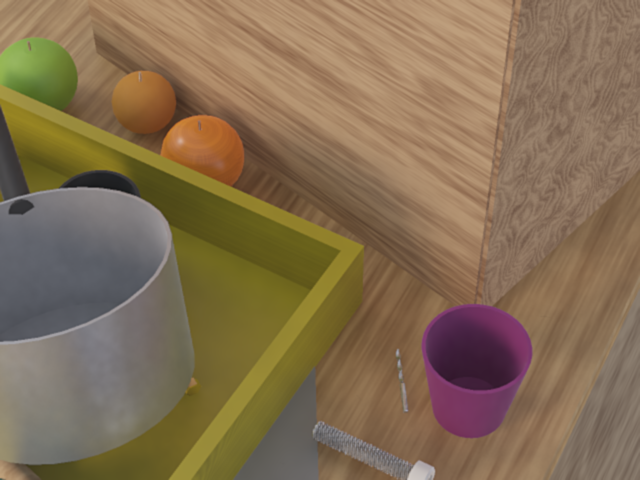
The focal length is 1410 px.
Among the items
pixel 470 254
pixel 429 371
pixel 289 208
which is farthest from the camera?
pixel 289 208

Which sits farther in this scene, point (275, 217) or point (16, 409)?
point (275, 217)

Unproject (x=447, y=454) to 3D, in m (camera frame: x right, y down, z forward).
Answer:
(0.101, 0.171, 1.120)

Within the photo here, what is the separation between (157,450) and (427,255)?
0.922ft

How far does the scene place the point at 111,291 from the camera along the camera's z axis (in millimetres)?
1176

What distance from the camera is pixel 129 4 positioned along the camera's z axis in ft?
4.324

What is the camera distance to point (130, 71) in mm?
1396

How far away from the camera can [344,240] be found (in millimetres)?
1166

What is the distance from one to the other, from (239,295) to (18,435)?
26.8cm

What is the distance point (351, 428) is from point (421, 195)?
198mm

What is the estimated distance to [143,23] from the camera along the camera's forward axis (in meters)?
1.320

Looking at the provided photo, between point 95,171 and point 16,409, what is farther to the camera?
point 95,171

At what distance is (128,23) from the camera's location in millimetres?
1341

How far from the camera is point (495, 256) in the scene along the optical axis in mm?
1157

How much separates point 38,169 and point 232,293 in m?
0.239

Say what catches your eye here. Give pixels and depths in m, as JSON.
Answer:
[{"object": "bolt", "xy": [371, 454], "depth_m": 1.097}, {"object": "cup", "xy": [474, 363], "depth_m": 1.152}]

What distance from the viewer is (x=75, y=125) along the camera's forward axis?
1.254m

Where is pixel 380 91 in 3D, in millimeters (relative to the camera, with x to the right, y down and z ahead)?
(48, -117, 1108)
